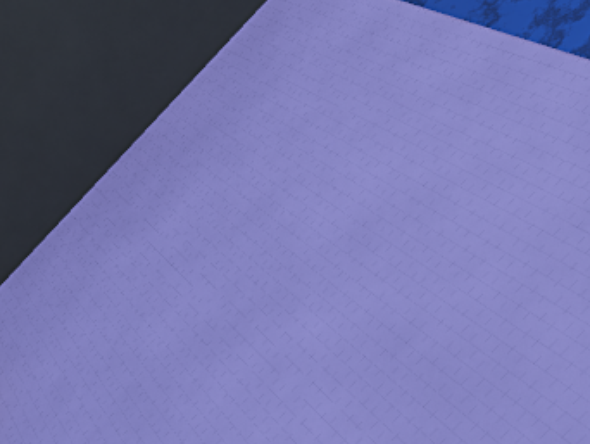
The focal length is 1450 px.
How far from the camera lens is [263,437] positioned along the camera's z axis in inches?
26.04

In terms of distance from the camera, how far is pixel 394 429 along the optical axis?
604 mm

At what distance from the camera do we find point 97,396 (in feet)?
2.596

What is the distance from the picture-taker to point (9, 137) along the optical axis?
963 millimetres

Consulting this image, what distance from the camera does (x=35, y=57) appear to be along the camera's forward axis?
3.132 ft

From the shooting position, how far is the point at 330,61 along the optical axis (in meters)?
0.876

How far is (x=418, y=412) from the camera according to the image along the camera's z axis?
60.1 centimetres

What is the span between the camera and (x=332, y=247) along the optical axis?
0.732m

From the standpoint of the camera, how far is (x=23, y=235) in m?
0.985
